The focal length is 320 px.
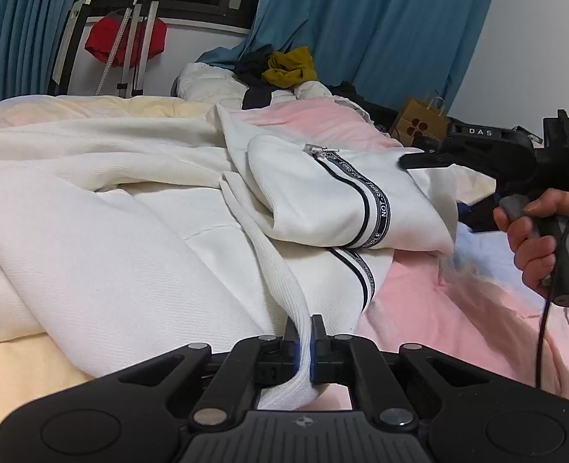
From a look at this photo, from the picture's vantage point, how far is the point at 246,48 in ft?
4.119

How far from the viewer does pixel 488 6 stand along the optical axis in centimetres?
142.8

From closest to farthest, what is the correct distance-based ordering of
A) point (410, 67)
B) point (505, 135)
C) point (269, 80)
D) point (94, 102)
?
point (505, 135) → point (94, 102) → point (269, 80) → point (410, 67)

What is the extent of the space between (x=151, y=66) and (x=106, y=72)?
31.2 centimetres

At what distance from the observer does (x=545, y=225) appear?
0.197 meters

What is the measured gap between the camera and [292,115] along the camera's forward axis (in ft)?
1.986

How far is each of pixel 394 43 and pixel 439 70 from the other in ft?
1.351

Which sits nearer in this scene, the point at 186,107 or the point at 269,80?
the point at 186,107

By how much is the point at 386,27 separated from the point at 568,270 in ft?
5.629

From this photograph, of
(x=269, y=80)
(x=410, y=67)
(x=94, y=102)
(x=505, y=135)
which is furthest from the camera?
(x=410, y=67)

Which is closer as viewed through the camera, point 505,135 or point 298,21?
point 505,135

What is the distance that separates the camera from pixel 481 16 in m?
1.470

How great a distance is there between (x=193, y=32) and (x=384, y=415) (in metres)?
1.683

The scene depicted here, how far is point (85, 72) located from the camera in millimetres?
1244

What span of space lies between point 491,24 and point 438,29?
45.7 centimetres

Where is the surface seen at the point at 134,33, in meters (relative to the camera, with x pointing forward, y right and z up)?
(1.090, -0.657, 0.854)

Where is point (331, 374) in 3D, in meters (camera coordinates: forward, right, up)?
(0.099, 0.015, -0.047)

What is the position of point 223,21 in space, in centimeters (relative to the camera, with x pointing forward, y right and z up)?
(137.6, -32.7, 106.9)

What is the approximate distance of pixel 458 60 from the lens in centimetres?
166.4

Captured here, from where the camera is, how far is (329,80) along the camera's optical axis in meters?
1.577

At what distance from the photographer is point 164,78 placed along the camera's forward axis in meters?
1.406

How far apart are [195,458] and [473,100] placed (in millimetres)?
2272

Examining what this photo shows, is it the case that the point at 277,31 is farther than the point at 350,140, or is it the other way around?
the point at 277,31
